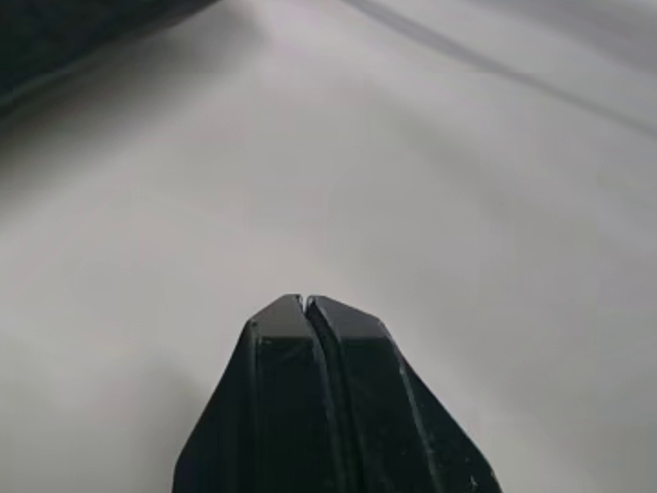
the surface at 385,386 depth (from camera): 7 cm.
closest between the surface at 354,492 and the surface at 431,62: The surface at 354,492.
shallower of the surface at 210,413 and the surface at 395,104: The surface at 210,413.
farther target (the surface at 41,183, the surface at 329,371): The surface at 41,183.
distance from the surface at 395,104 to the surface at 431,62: 3 cm.
